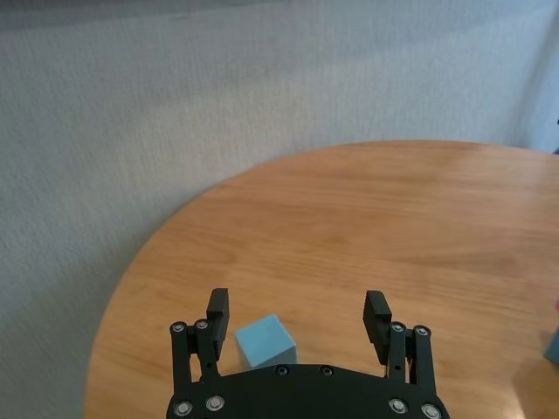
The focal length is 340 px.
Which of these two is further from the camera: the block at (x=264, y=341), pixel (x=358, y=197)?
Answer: pixel (x=358, y=197)
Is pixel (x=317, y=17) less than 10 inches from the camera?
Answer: no
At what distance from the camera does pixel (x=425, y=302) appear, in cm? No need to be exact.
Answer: 26 centimetres
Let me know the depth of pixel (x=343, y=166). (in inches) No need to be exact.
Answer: 19 inches
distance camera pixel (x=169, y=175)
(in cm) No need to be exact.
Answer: 43 centimetres
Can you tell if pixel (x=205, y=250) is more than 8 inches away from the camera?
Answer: yes
